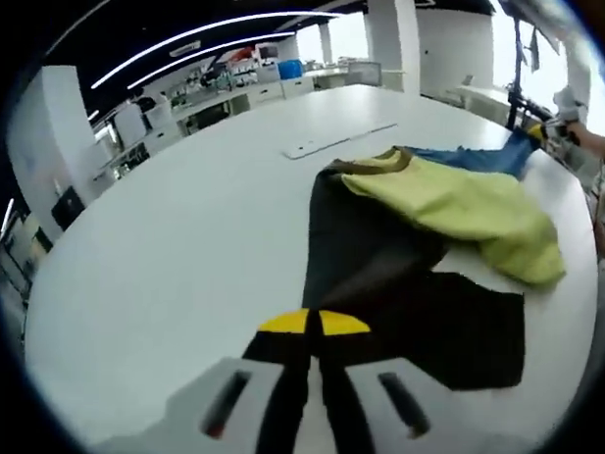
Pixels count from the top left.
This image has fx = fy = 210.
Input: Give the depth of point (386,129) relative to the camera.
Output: Approximately 40.3 cm
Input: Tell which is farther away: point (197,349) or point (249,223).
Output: Point (249,223)
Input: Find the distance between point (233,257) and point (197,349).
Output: Approximately 10.8 cm
